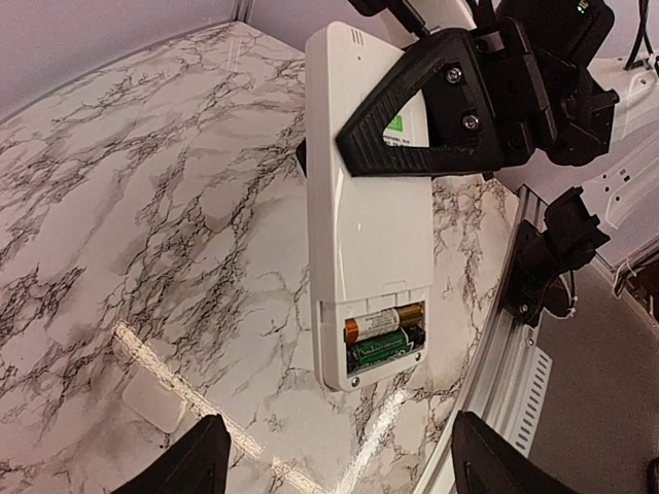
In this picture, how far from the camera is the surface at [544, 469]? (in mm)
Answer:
The surface at [544, 469] sits about 314mm away.
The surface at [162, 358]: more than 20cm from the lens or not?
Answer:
yes
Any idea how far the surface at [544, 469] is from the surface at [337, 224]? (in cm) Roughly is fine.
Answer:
roughly 42cm
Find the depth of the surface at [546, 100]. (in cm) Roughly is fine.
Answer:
Maybe 13cm.
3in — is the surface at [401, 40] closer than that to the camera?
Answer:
no
